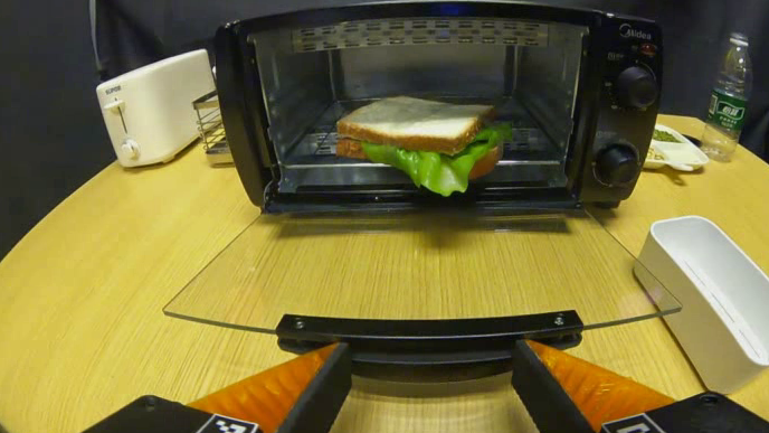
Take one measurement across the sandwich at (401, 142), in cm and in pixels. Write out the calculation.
Real size ≈ 12.6 cm
Edge pixels: (338, 136), (500, 153)
Apparent size = √((500 - 338)² + (153 - 136)²) = 163 px
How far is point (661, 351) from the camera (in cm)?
16.7
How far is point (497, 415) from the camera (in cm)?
15.0
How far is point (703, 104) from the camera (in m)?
0.62
